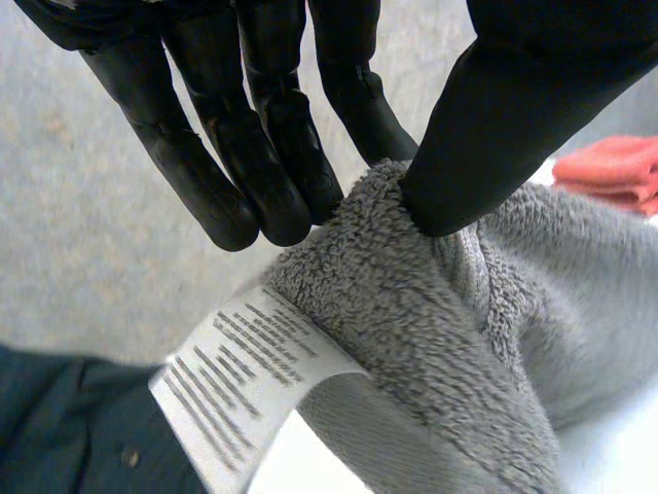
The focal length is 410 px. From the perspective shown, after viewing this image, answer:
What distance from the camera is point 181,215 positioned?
2.232ft

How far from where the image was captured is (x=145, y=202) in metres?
0.651

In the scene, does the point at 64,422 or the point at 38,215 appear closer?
the point at 64,422

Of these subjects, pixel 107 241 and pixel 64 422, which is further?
pixel 107 241

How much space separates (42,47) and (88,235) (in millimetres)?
265

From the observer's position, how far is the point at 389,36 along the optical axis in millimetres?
779

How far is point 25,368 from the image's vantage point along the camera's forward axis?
0.320 m

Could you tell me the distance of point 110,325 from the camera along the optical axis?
667mm

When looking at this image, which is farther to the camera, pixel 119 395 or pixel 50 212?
pixel 50 212

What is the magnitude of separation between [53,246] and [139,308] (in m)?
0.160

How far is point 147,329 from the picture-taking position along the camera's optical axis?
699 mm

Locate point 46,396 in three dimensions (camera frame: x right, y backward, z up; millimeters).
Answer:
(-233, -329, -121)

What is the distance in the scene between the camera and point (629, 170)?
1.971ft

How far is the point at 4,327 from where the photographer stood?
1.967 feet

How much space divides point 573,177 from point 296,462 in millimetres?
664

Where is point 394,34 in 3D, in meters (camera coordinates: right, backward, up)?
(0.126, -0.783, 0.421)

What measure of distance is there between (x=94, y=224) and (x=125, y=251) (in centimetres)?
6.2

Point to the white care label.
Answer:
[248,376]
